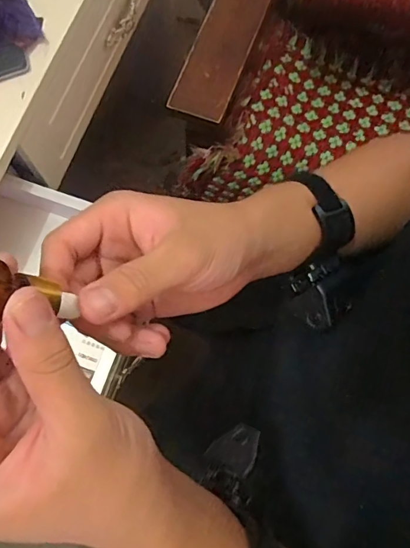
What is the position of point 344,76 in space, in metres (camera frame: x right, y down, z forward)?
(0.277, -0.399, 0.904)

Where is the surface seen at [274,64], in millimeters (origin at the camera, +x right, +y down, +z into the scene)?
(137, -422, 895)

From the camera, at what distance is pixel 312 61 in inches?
35.82

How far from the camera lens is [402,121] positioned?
0.89m

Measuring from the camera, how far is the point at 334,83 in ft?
2.97

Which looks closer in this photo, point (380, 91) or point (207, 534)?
point (207, 534)

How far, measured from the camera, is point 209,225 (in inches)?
9.63

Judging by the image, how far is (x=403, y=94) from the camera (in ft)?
2.98

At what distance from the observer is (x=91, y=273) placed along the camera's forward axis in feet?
0.78

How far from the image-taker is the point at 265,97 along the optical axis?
0.89m

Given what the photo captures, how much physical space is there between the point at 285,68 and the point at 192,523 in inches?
34.55

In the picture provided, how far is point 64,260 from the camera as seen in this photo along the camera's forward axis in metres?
0.22

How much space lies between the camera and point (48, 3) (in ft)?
1.85

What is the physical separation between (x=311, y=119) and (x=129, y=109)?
1.919ft

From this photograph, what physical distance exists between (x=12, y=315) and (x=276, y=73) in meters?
0.87

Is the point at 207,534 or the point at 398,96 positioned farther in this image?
the point at 398,96

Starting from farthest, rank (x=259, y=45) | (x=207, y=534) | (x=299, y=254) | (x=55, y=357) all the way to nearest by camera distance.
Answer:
(x=259, y=45) → (x=299, y=254) → (x=207, y=534) → (x=55, y=357)

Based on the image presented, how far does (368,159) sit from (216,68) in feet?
1.66

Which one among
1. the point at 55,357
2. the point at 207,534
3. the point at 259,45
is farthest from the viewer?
the point at 259,45

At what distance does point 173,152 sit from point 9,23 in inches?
30.84

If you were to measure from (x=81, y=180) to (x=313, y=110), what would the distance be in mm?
654

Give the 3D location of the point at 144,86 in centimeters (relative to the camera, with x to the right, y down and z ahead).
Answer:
(-17.7, -54.4, 127.7)

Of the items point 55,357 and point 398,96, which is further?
point 398,96
